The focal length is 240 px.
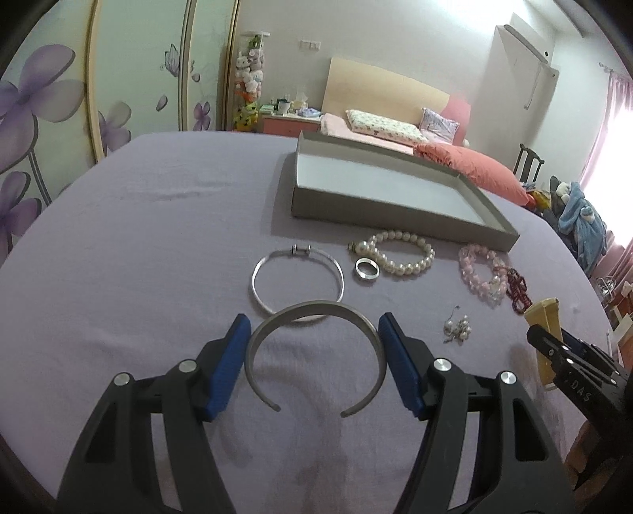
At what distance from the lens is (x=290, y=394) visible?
125mm

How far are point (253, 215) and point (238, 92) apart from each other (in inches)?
79.40

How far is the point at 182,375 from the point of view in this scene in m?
0.06

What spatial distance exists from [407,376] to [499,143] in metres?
3.22

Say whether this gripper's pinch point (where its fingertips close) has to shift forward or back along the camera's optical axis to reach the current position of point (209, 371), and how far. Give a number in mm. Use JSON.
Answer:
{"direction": "back", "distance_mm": 61}

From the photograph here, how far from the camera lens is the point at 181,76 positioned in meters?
0.95

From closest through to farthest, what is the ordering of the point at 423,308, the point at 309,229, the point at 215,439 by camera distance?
1. the point at 215,439
2. the point at 423,308
3. the point at 309,229

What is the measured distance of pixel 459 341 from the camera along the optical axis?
168 millimetres

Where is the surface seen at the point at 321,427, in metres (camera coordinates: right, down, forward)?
(0.003, 0.095, 0.113)

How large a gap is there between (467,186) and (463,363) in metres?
0.37

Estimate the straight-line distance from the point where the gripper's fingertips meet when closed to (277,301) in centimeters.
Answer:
4.8

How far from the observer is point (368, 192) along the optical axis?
31.0 cm

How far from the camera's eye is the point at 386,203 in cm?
23.0

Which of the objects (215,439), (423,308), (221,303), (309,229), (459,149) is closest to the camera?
(215,439)

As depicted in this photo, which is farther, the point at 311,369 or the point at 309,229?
the point at 309,229

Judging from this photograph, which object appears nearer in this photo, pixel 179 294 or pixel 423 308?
pixel 179 294

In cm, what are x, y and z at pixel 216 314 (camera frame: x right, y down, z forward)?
(-6.8, 3.8, 15.3)

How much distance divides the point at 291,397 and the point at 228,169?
0.29 metres

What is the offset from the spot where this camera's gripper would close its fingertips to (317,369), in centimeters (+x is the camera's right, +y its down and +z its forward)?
(0.1, 3.4, 0.9)

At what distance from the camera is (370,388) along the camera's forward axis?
13.4 cm

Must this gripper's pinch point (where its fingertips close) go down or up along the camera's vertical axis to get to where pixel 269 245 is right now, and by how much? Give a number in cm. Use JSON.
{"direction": "up", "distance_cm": 4.6}

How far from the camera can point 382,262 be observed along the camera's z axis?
0.700ft

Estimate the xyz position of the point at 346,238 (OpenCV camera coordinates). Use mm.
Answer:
(29, -19, 235)

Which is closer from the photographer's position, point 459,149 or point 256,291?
point 256,291

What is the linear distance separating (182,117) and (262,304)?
1.53m

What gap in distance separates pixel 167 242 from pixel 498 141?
3.23 meters

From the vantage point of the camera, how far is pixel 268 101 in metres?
1.84
